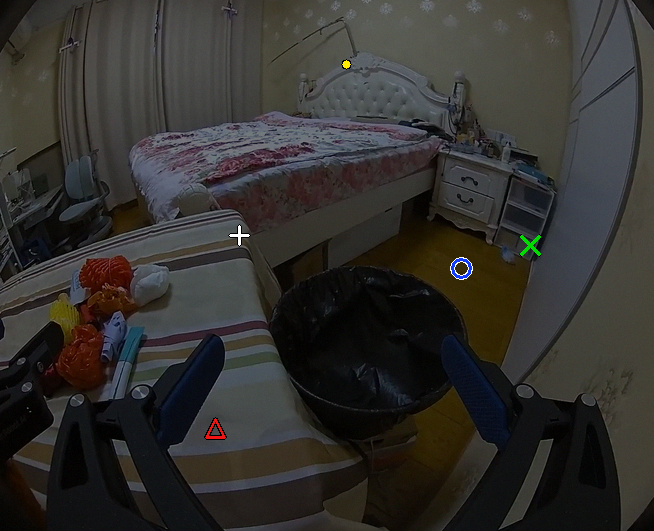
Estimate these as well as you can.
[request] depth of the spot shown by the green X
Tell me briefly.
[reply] 1.39 meters from the camera.
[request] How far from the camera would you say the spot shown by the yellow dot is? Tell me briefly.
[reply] I'd estimate 2.05 meters.
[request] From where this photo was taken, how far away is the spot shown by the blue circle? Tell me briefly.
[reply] Estimated at 1.38 meters.
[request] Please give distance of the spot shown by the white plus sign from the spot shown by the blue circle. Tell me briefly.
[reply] approx 1.33 meters
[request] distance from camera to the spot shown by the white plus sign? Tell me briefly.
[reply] Its depth is about 0.41 meters.
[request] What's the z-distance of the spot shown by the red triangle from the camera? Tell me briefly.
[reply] It's 0.16 meters away.
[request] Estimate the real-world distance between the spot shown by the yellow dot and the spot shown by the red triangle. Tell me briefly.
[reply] It comes to 2.84 meters.
